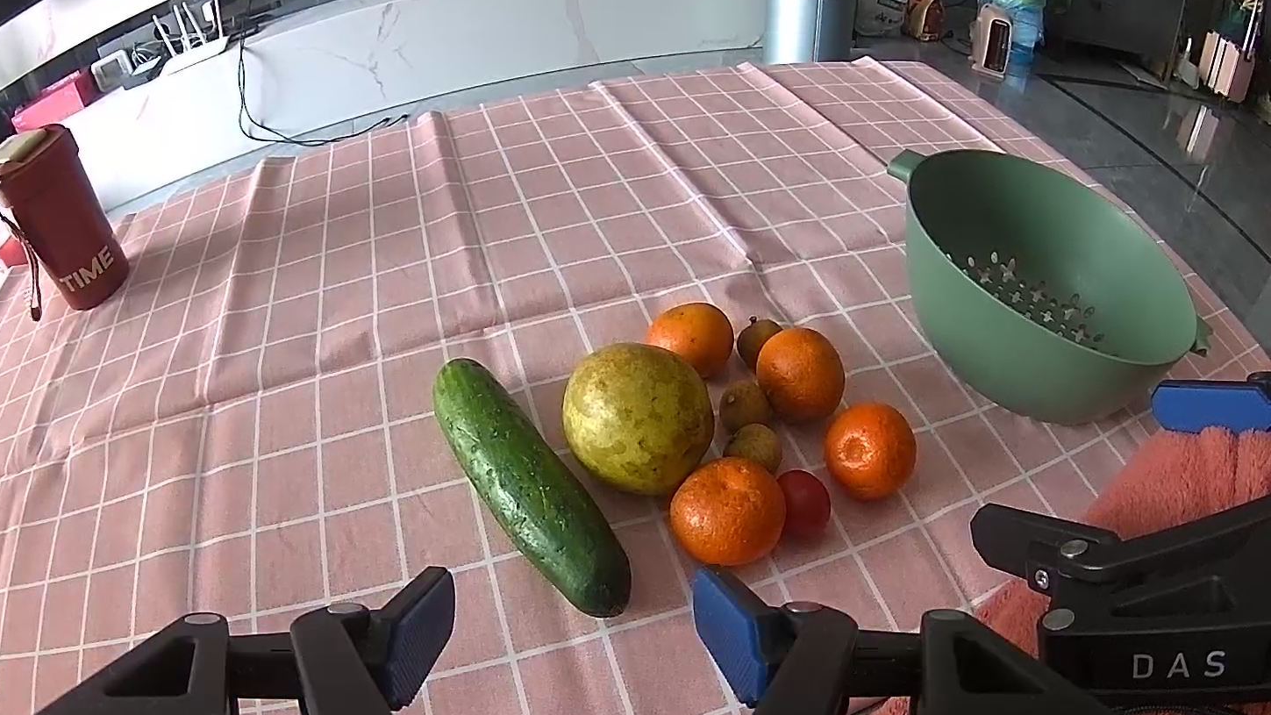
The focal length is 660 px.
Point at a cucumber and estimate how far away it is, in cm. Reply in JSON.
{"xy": [526, 485], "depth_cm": 27.2}
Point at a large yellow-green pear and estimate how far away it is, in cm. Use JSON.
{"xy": [638, 416], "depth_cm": 26.4}
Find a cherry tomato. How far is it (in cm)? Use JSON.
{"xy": [804, 501], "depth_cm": 27.2}
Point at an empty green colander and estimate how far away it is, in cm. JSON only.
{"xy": [1051, 295], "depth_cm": 36.6}
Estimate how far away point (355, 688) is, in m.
0.08
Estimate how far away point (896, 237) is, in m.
0.42
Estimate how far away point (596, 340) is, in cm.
37.1
